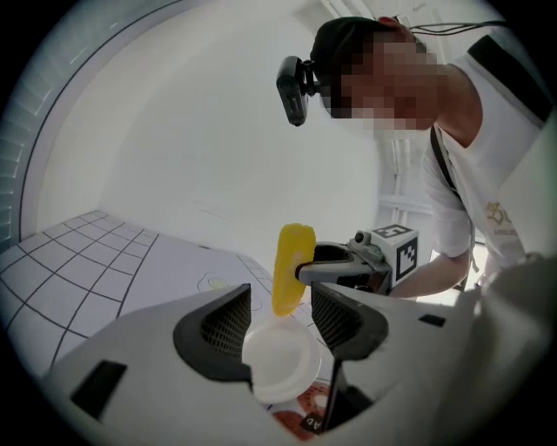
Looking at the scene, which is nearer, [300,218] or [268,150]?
[268,150]

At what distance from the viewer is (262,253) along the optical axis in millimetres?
606

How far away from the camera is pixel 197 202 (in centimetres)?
39.5

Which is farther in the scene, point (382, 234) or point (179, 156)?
point (179, 156)

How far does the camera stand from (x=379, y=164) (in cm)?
148.2

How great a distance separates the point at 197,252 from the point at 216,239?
10.6cm

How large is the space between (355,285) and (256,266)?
14.51 inches

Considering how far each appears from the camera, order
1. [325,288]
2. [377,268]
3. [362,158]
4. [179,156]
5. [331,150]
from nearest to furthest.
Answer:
1. [325,288]
2. [377,268]
3. [179,156]
4. [331,150]
5. [362,158]

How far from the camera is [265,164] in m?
0.518

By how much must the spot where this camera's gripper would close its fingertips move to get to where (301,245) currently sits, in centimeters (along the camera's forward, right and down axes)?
(4.6, 1.8, -2.6)

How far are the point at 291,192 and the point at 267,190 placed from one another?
0.136 meters

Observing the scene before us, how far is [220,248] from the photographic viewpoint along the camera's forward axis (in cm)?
47.6

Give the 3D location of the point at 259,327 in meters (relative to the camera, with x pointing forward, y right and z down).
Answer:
(0.189, -0.035, 0.179)

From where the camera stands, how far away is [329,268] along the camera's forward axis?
0.488 feet

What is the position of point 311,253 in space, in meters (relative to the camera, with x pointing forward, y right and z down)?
(0.161, 0.039, 0.039)

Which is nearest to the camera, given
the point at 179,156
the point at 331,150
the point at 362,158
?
the point at 179,156

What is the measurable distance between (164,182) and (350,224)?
1.335 metres

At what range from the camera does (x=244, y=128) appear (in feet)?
1.401

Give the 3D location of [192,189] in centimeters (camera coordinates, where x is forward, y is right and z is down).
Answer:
(37.7, -28.5, -10.9)

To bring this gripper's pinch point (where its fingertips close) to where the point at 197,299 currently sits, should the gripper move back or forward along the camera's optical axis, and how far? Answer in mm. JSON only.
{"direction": "back", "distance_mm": 51}

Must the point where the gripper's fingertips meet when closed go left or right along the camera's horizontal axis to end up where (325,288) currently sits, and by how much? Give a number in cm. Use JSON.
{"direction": "right", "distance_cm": 2.2}

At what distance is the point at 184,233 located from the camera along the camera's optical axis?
388 millimetres

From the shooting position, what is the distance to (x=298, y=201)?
0.675m

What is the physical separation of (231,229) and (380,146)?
2.212 meters

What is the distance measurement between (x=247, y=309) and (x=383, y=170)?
2.438 metres

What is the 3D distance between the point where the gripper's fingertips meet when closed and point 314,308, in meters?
0.031

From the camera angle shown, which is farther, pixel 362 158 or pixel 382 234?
pixel 362 158
